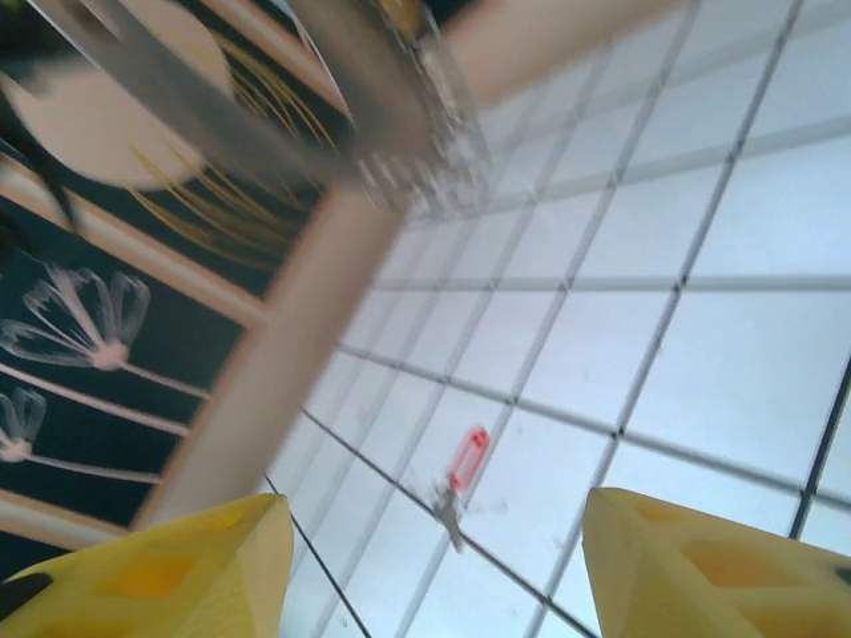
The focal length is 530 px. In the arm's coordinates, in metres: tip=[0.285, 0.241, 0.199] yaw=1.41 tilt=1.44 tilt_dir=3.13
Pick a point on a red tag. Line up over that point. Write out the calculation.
Red tag: pixel (471, 452)
Going straight down, the gripper lands: below the picture
Offset right in the picture ≈ -0.157 m
Offset up in the picture ≈ 0.202 m
Picture right, in the arm's axes = (cos(yaw), sin(yaw)) = (cos(1.41), sin(1.41)) = (0.160, 0.987)
Picture up, in the arm's axes = (-sin(yaw), cos(yaw)) = (-0.987, 0.160)
Move = offset right × picture right + offset up × picture up = -0.157 × (0.160, 0.987) + 0.202 × (-0.987, 0.160) = (-0.224, -0.123) m
New position = tip + move = (0.285, 0.241) + (-0.224, -0.123) = (0.061, 0.118) m
Length of the move = √((-0.224)² + (-0.123)²) = 0.256 m
Already lined up (within 0.02 m)? 0.256 ≥ 0.02, so no
